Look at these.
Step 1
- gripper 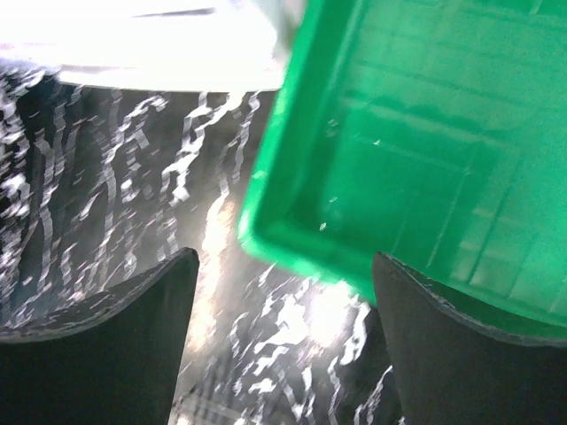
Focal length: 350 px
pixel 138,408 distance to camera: 9cm
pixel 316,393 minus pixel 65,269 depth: -6cm
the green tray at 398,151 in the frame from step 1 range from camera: 26cm
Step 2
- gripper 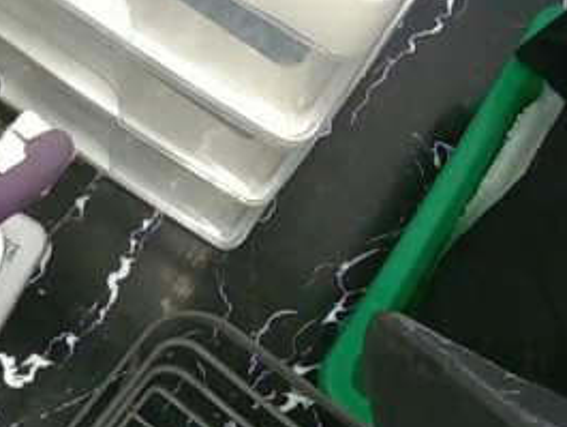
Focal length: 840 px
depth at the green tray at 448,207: 41cm
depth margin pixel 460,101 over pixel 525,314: 15cm
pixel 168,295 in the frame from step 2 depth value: 42cm
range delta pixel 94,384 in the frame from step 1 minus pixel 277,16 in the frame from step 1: -13cm
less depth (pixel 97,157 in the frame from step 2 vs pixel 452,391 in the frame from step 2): pixel 452,391 in the frame from step 2
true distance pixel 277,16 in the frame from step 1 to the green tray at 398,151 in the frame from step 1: 12cm
